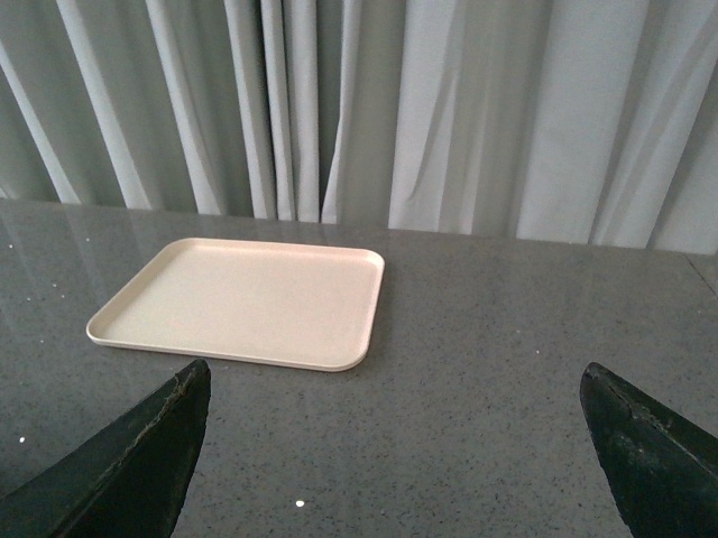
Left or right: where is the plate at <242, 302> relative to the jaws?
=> Left
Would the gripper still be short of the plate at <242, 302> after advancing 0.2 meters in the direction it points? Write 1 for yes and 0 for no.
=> 1
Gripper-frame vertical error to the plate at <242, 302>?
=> Down 0.222 meters
